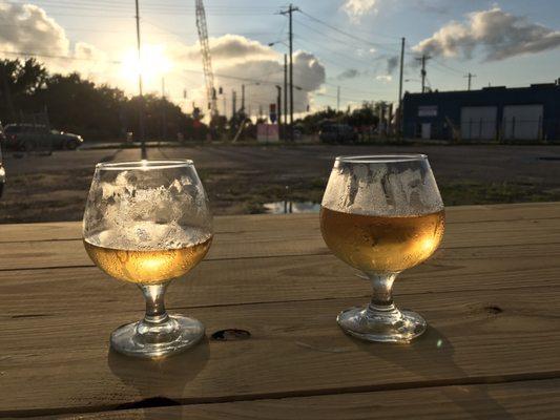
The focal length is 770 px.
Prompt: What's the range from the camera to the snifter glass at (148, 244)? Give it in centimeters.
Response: It's 48.3 cm away.

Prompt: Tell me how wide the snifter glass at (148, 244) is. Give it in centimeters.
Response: The snifter glass at (148, 244): about 8.1 cm.

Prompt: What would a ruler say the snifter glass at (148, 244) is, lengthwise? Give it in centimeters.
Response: 12.4 cm end to end.

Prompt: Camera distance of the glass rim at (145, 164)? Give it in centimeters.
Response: Looks like 49.8 cm.

